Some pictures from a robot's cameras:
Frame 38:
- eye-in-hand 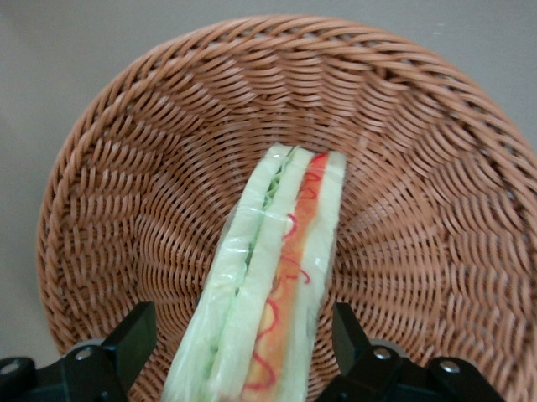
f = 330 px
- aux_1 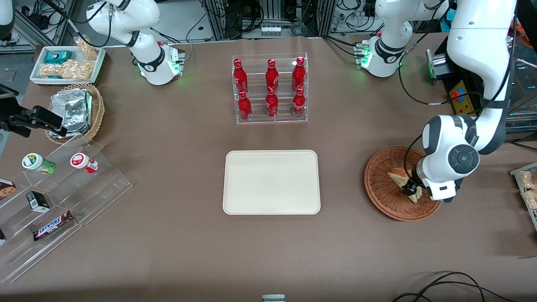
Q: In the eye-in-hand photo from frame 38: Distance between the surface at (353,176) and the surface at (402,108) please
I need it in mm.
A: 49 mm
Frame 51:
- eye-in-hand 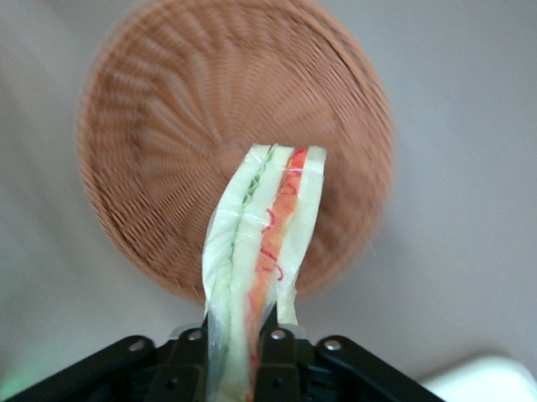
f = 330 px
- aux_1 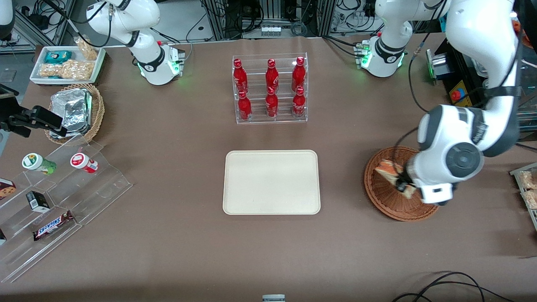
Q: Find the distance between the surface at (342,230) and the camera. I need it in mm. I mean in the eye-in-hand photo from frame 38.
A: The surface at (342,230) sits about 208 mm away.
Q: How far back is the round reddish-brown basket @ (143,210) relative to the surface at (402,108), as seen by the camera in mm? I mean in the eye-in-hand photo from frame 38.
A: Around 60 mm, I think.
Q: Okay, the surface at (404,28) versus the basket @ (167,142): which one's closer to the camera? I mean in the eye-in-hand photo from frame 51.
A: Closer: the surface at (404,28)
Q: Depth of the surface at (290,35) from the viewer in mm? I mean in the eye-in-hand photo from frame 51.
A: 278 mm, roughly.
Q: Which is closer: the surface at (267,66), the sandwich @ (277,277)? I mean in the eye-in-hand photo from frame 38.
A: The sandwich @ (277,277) is nearer the lens.
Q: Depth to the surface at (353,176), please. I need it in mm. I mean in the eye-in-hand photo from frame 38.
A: Its depth is about 204 mm.
